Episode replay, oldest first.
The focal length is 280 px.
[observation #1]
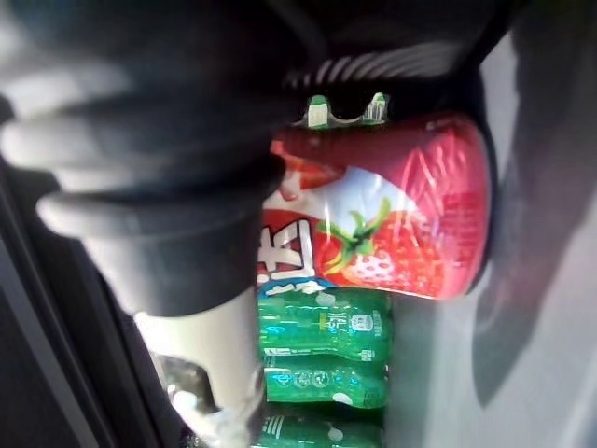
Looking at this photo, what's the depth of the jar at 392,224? 0.091m from the camera.
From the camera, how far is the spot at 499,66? Roughly 0.080m from the viewpoint.
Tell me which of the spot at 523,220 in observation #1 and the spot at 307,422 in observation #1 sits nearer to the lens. The spot at 523,220 in observation #1, it seems.
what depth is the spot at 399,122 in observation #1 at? Close to 0.089m.
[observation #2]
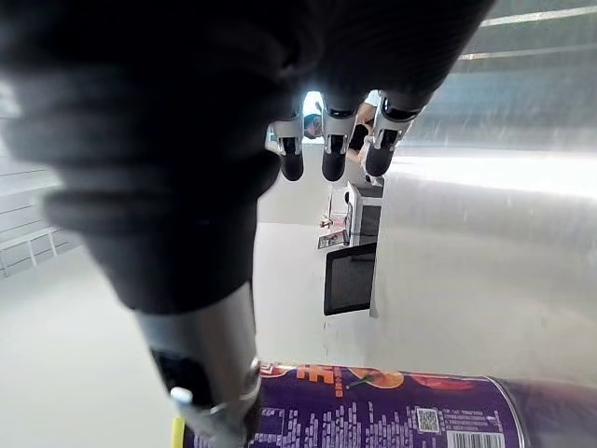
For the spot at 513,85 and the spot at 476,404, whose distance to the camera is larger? Farther: the spot at 513,85
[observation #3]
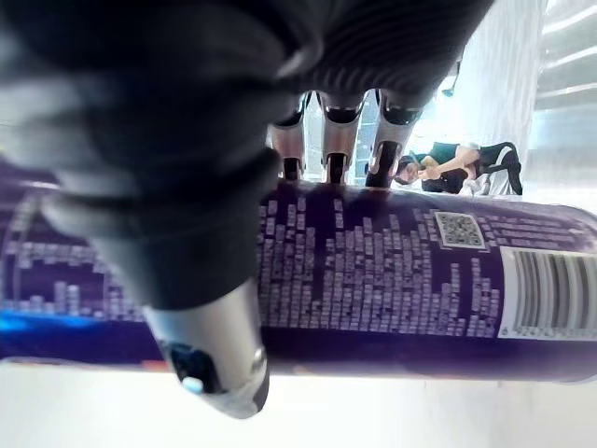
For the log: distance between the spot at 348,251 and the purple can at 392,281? Close to 0.017m.
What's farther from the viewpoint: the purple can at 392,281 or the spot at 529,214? The spot at 529,214 lies farther out.
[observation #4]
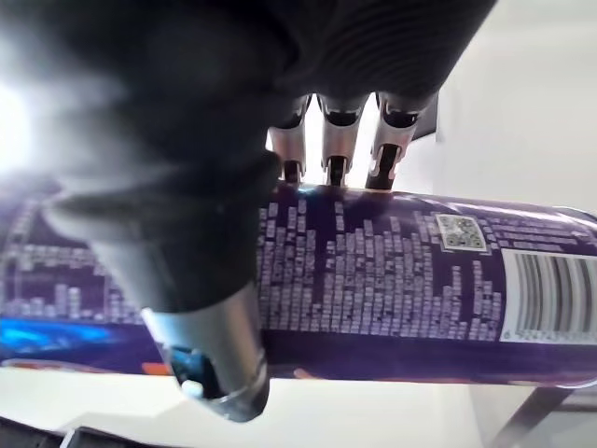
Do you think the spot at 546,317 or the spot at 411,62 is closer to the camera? Looks like the spot at 411,62.
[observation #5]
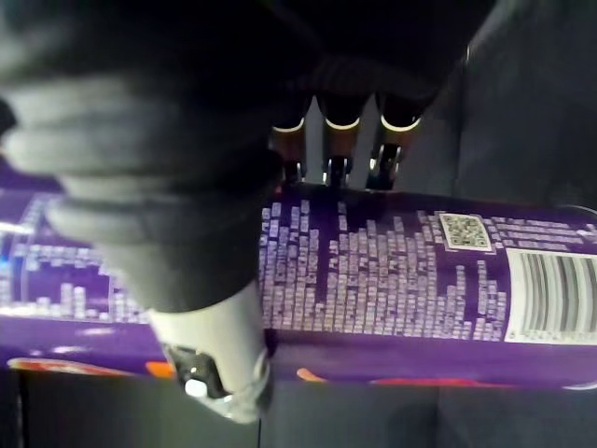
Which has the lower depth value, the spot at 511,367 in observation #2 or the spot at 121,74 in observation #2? It's the spot at 121,74 in observation #2.
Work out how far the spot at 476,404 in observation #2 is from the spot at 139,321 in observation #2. ~0.189m
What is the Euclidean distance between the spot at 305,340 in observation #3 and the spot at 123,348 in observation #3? Looks like 0.057m.
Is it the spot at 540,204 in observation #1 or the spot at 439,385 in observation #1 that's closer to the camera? Pretty sure it's the spot at 540,204 in observation #1.
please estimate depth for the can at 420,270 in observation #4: I'd estimate 0.094m.
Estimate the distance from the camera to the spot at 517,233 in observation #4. About 0.106m from the camera.
